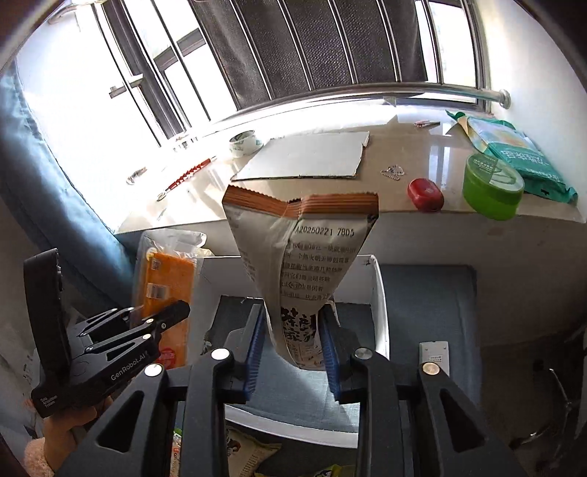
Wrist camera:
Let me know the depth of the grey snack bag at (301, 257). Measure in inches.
3.4in
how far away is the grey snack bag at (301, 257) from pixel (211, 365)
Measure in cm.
5.2cm
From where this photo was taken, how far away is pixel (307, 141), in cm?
49.6cm
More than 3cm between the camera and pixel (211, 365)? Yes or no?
yes
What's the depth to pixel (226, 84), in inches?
21.9in
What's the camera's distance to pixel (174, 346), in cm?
17.8cm
